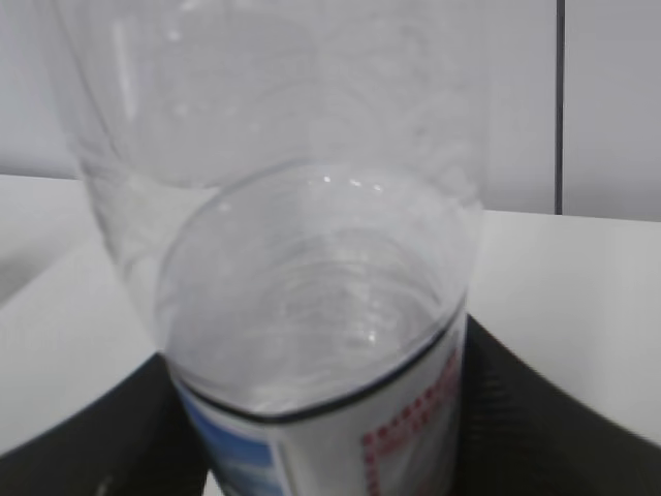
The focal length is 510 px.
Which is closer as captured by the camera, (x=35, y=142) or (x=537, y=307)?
(x=537, y=307)

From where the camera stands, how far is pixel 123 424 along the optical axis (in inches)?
2.79

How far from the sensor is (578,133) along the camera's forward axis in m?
0.308

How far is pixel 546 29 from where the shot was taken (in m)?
0.283

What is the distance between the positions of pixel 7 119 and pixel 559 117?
56.0 centimetres

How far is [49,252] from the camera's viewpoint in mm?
413

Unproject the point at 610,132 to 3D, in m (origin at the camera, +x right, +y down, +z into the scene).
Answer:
(0.163, -0.057, 0.300)

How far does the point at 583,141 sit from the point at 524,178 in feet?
0.140

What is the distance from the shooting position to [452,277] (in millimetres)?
284

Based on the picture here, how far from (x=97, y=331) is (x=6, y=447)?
7.9 centimetres

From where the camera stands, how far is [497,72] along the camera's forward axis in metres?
0.308

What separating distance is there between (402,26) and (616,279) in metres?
0.184

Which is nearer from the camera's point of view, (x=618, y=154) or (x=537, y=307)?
(x=537, y=307)

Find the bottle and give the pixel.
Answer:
(310, 310)

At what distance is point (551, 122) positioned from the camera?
1.019 ft

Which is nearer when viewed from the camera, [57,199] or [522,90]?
[522,90]

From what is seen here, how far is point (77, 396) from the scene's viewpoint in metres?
0.268

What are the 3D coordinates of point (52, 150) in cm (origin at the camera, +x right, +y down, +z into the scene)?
(-30.6, -8.6, 55.8)
